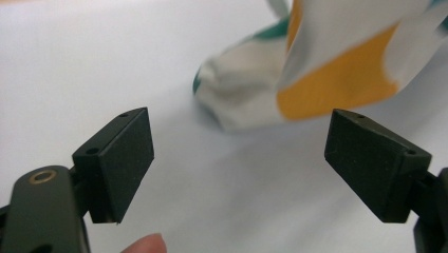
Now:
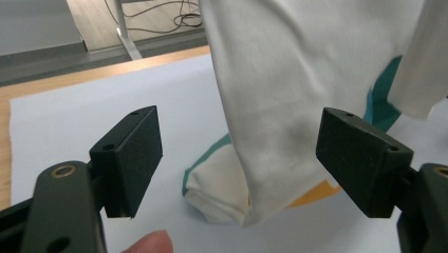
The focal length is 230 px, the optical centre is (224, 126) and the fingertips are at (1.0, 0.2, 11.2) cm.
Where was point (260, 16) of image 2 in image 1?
out of view
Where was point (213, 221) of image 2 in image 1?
[229, 127]
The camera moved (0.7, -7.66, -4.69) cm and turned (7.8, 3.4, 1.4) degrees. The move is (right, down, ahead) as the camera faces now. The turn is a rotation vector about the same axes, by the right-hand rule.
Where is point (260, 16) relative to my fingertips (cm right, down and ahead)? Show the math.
Same point in image 1: out of view, so can't triangulate
Depth by eye ≈ 13.4 cm
Right of the camera = (x - centre x) * depth / focal length = (260 - 224) * 13.4 / 230 = 2.1 cm
Down from the camera = (y - centre y) * depth / focal length = (16 - 126) * 13.4 / 230 = -6.4 cm
Offset = (right, down, depth) - fingertips = (2.1, -6.4, 13.4) - (1.0, 0.2, 11.2) = (1.1, -6.6, 2.2) cm
Would closing now pinch that exact spot? no
